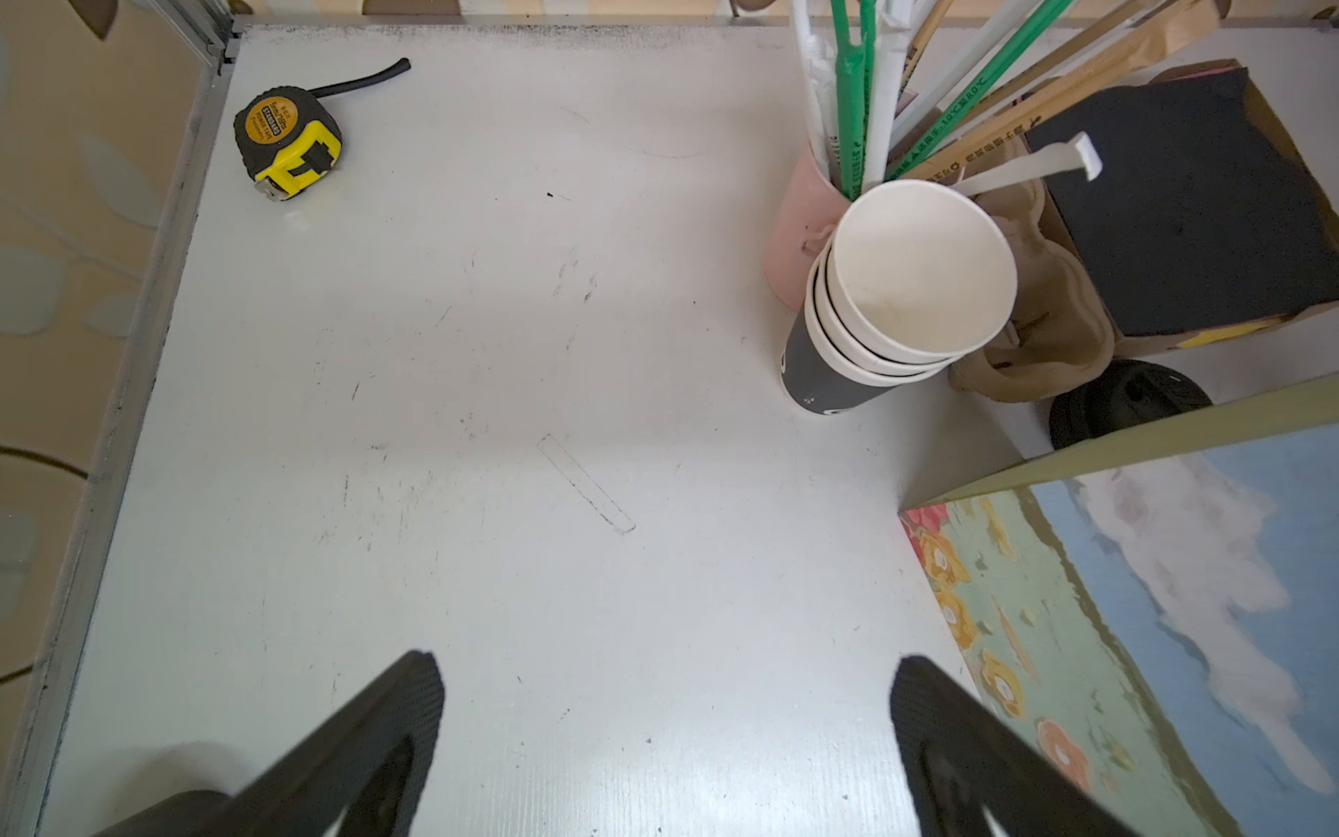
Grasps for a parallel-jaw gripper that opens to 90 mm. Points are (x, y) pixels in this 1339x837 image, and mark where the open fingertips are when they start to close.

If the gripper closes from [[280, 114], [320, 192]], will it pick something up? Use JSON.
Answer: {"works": true}

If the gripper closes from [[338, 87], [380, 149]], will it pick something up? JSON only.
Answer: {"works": false, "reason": "misses"}

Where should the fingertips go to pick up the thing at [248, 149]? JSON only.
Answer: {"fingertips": [[257, 196], [352, 131]]}

